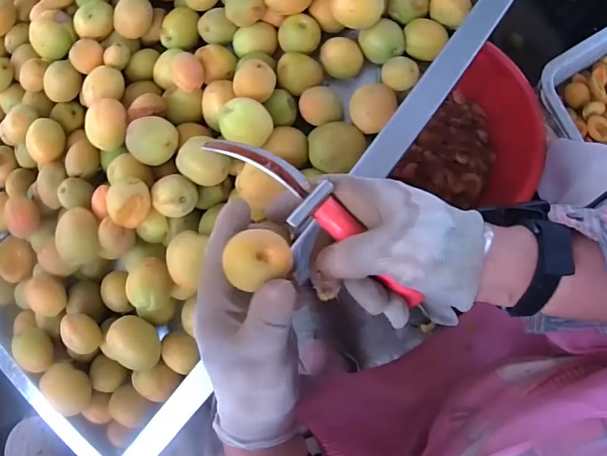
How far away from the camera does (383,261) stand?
24.7 cm

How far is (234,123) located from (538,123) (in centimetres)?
42.2

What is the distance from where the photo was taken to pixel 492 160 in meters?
0.678

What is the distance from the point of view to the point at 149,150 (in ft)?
1.198

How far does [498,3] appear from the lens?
360 mm

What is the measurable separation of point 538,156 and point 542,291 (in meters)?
0.367

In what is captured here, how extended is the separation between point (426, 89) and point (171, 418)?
362mm

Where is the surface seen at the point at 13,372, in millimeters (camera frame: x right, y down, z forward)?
(-300, 157, 387)

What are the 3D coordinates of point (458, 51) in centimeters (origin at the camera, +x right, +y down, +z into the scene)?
(13.8, -15.2, 36.2)

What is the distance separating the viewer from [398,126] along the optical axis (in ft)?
1.186

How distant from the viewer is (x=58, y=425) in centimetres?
38.3

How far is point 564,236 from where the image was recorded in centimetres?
24.2

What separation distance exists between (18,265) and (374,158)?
38.1cm

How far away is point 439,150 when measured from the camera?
2.239 ft

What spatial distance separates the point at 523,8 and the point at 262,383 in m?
0.900

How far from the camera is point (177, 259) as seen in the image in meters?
0.360

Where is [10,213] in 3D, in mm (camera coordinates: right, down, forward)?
(-301, -10, 398)
